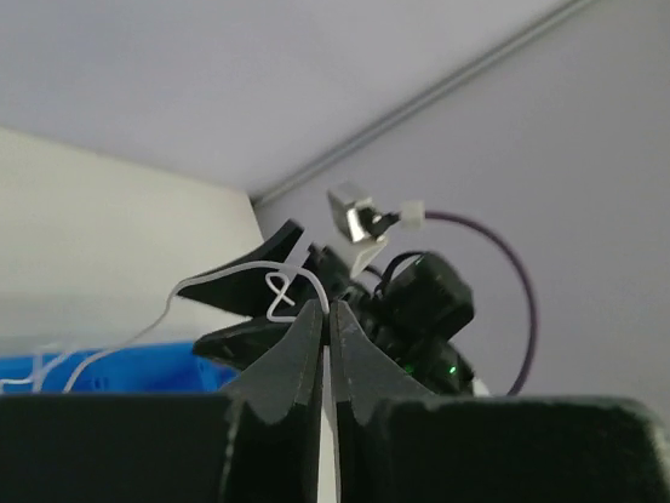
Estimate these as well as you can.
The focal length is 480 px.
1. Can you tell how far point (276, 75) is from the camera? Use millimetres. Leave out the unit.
776
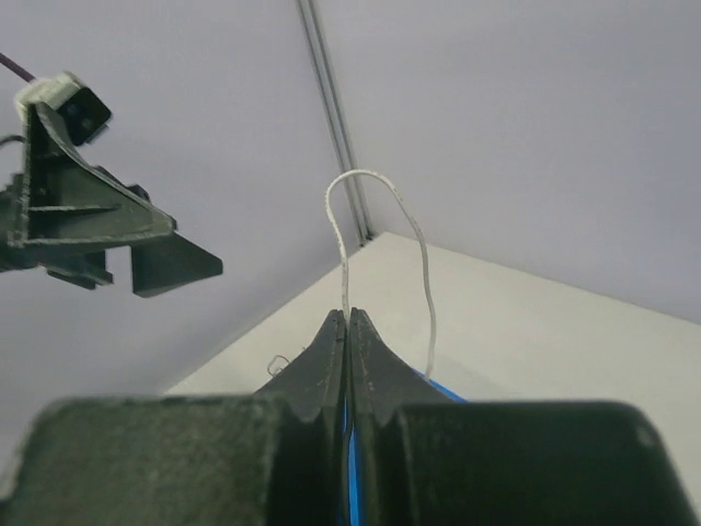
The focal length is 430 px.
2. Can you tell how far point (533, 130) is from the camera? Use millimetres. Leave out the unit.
625
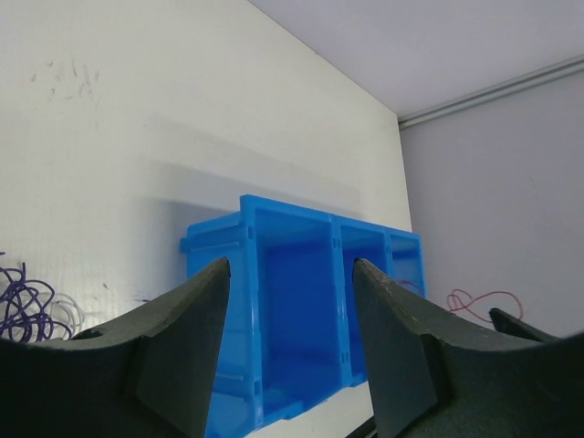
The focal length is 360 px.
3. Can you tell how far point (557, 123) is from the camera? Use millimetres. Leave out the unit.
829
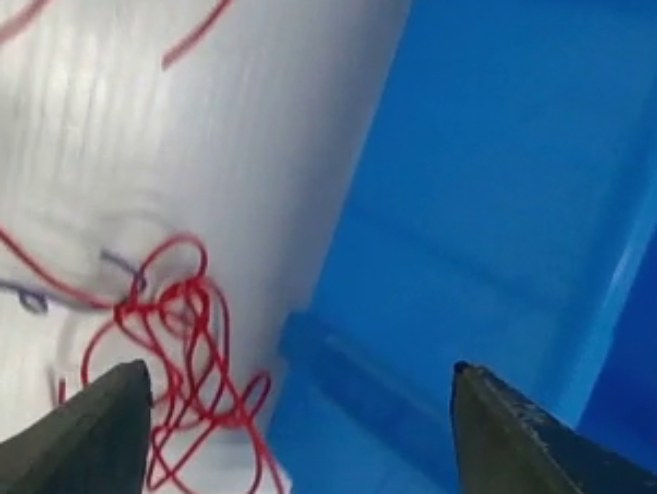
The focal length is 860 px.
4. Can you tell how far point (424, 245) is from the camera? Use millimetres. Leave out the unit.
258
